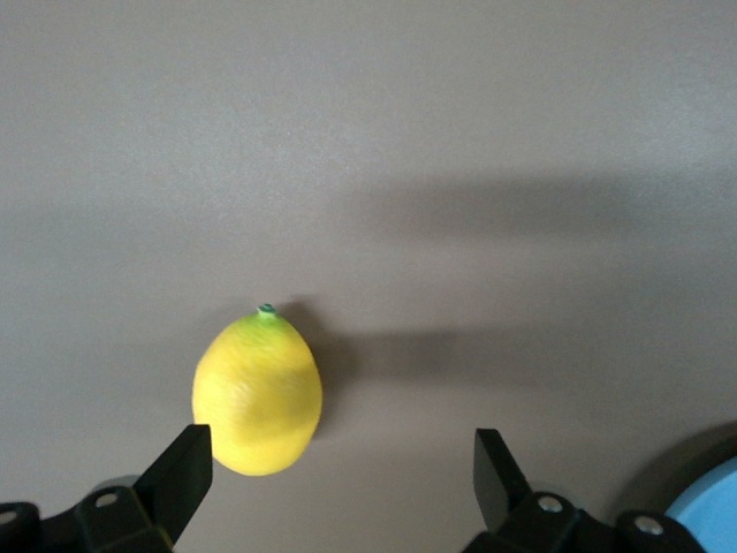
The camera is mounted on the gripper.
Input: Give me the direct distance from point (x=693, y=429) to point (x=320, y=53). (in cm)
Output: roughly 29.3 centimetres
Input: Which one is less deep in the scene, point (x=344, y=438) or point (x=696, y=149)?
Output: point (x=696, y=149)
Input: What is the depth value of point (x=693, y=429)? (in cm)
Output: roughly 25.4 centimetres
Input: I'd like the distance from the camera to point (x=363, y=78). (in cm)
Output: roughly 22.8 centimetres
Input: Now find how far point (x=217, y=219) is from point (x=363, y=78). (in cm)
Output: roughly 10.9 centimetres
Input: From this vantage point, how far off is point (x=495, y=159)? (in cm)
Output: roughly 23.1 centimetres
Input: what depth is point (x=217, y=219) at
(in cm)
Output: roughly 24.9 centimetres
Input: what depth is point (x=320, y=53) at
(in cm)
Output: roughly 22.6 centimetres
